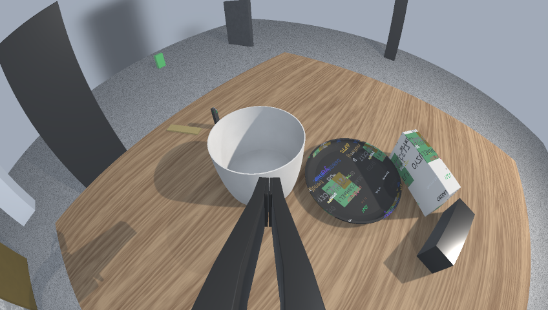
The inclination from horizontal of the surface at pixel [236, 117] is 89 deg.
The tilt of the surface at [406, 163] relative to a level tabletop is 90 deg.
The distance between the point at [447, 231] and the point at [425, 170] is 109 mm.
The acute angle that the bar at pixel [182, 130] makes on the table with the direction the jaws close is 12 deg.
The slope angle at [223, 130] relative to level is 89 deg.
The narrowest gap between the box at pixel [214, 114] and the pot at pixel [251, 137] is 94 mm.
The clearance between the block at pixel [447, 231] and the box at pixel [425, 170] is 15 mm.
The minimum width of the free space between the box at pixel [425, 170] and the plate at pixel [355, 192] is 11 mm.
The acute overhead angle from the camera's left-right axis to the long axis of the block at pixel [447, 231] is 34 deg.
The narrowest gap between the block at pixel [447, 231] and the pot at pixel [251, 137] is 232 mm.
